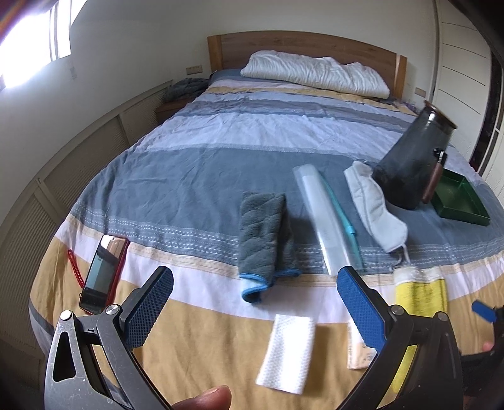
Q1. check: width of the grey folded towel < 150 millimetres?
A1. yes

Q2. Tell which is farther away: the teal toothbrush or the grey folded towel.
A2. teal toothbrush

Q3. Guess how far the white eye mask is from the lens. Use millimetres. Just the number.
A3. 278

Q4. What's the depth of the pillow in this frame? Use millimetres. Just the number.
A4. 917

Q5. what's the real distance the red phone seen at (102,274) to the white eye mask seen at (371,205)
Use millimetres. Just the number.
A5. 473

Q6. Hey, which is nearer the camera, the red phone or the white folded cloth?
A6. white folded cloth

